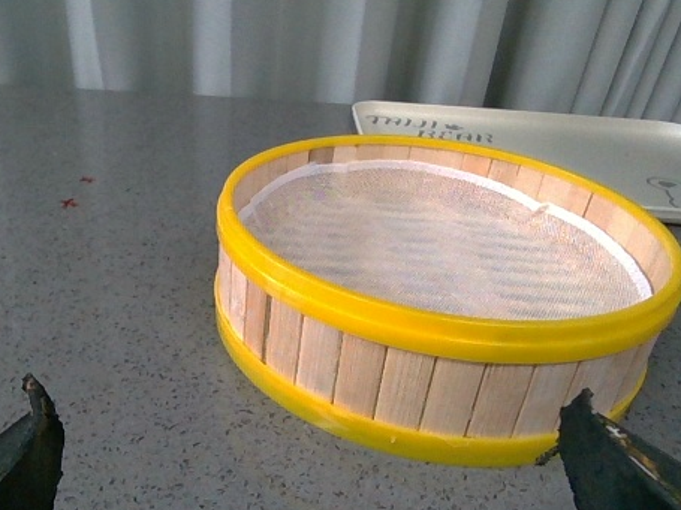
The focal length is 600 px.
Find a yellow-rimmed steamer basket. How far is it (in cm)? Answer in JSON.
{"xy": [448, 326], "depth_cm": 20.6}
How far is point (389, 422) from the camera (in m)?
0.23
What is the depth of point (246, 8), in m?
0.67
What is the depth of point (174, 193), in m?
0.46
